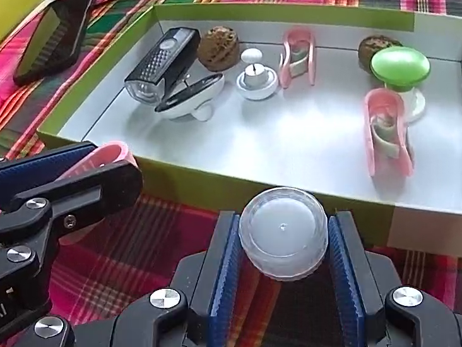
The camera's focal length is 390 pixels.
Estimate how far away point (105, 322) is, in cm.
7.3
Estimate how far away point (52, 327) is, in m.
0.06
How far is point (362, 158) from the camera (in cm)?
20.0
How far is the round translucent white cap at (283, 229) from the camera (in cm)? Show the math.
Actual span: about 2.9 cm
Edge pixels: (283, 188), (283, 281)
Apparent span = 281 - 188 = 93 px
Distance = focal length * actual span / apparent span = 390 * 2.9 / 93 = 12.2 cm
